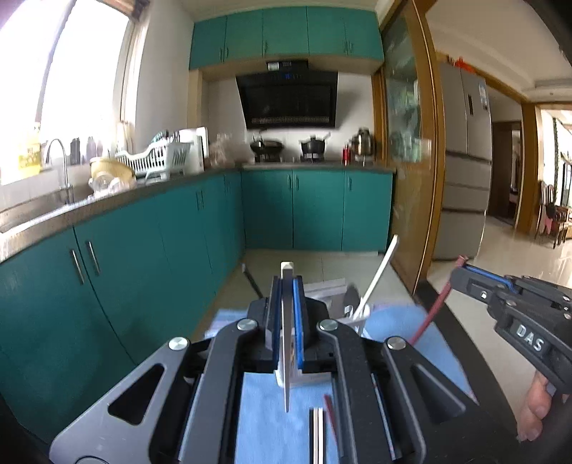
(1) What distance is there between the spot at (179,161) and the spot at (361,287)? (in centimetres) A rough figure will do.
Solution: 139 cm
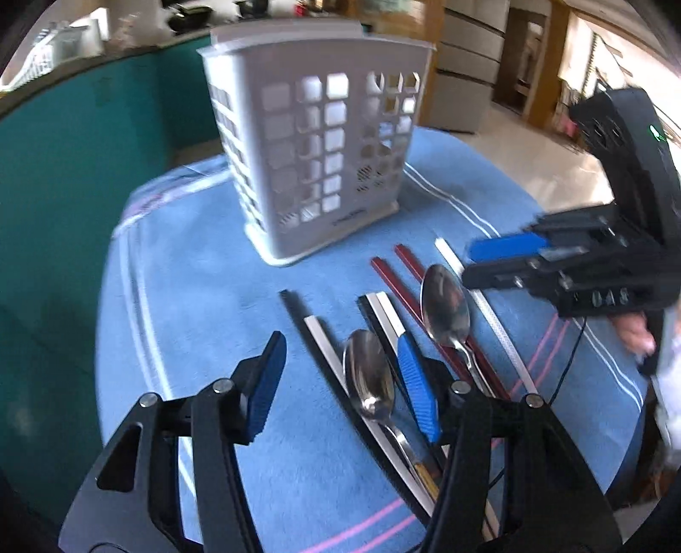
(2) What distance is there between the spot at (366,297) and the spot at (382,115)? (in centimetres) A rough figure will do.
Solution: 13 cm
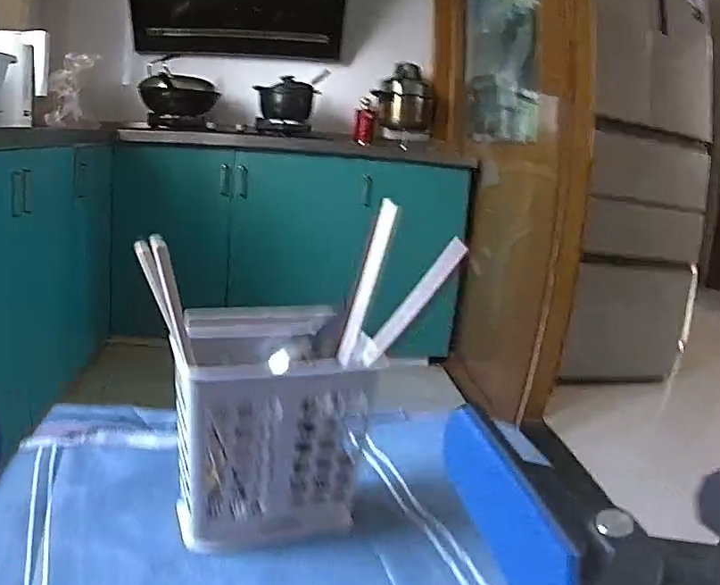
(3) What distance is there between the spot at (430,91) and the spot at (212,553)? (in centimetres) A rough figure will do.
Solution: 219 cm
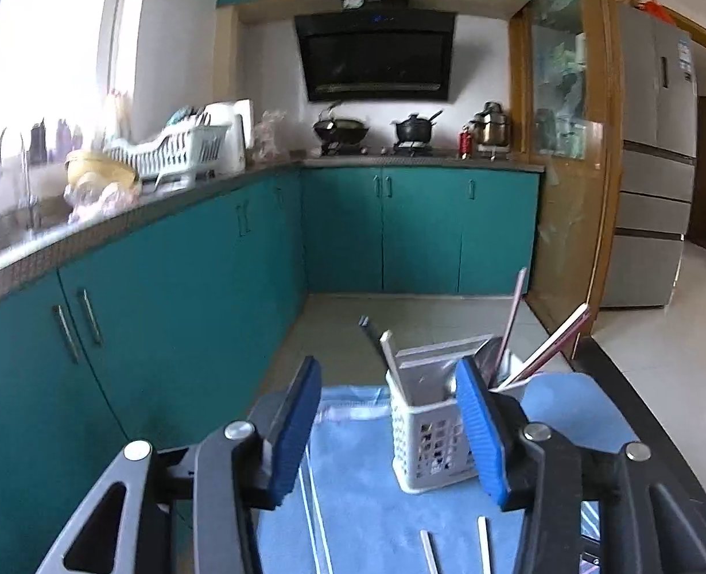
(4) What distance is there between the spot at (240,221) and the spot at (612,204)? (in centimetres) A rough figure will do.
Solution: 141 cm
